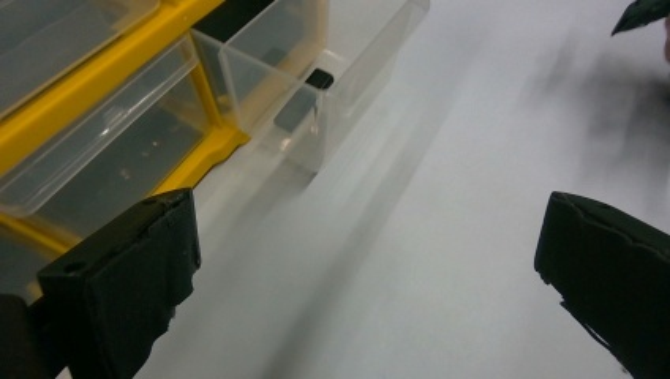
Query: What's the z-distance of the small black block at (318, 76) from the camera, in centimeters?
Result: 27.3 centimeters
Query: Between point (563, 255) and point (380, 161), which is at greater depth?
Result: point (380, 161)
Query: Say the depth of point (463, 168). (Unit: centimeters)
Result: 27.8 centimeters
